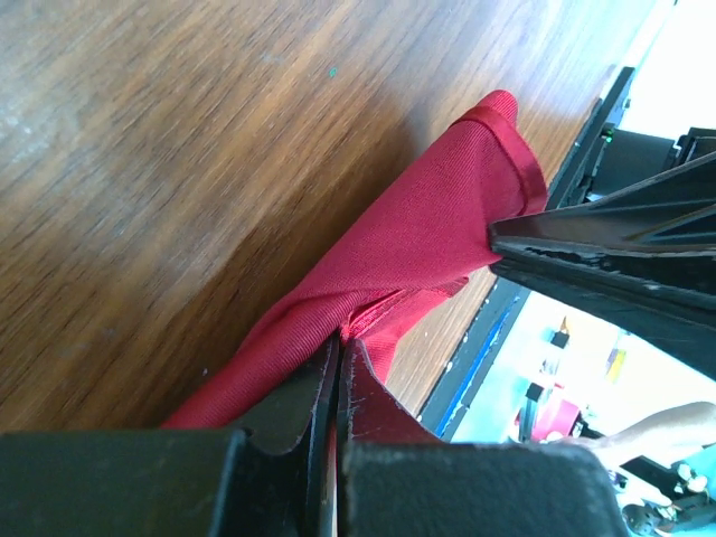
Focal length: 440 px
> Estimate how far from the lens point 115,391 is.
~9.3 centimetres
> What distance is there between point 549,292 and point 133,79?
~10.3 centimetres
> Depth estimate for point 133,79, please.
~7.3 centimetres
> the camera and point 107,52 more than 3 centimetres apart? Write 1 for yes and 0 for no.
1
